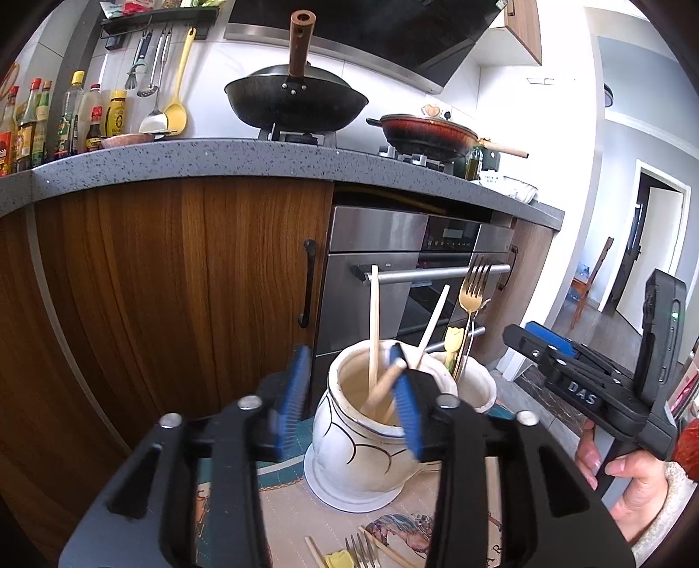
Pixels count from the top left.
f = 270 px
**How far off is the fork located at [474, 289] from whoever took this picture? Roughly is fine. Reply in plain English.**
In camera coordinates, the fork located at [474, 289] has a depth of 25 cm.

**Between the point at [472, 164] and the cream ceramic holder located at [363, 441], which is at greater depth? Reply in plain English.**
Between the point at [472, 164] and the cream ceramic holder located at [363, 441], the one lying at greater depth is the point at [472, 164].

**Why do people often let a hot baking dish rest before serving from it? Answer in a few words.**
So the food cools and sets

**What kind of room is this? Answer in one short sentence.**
It is a kitchen with wooden cabinets and a grey speckled countertop.

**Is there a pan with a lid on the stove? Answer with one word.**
Yes

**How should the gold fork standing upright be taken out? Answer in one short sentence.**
Grip it gently by its upper part and lift it straight up so nothing tips over.

